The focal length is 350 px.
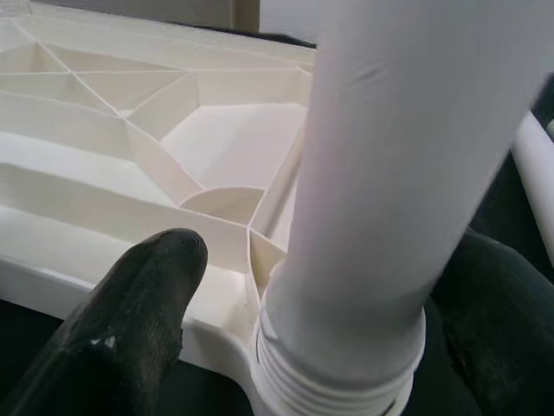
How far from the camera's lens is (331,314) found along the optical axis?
7.5 cm

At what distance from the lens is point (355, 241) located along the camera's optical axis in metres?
0.065

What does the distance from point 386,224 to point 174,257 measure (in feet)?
0.149

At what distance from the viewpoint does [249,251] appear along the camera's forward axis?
131 mm

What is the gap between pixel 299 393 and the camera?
0.078 metres

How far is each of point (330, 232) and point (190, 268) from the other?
0.116ft

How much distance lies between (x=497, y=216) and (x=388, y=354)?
15.5 cm

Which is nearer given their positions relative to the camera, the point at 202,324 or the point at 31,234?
the point at 202,324

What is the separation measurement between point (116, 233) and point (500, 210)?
202mm

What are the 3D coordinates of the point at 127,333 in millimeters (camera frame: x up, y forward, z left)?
(-22, 59, 25)

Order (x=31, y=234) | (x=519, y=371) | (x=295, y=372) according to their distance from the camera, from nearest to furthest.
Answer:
(x=519, y=371), (x=295, y=372), (x=31, y=234)

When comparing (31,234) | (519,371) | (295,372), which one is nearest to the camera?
(519,371)

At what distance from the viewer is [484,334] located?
6.5cm

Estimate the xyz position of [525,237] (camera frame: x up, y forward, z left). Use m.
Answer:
(-0.017, 0.176, -0.127)

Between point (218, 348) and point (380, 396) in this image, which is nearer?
point (380, 396)

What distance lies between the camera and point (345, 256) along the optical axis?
67 mm

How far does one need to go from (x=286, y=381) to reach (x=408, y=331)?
3.1 centimetres

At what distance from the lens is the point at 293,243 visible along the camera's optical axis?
77mm

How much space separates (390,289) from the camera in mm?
65

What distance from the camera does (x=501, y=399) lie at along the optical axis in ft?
0.199

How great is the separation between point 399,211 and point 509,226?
16.1 centimetres

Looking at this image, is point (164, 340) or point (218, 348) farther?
point (218, 348)

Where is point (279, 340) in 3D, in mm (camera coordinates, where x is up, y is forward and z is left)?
(-33, 85, -1)
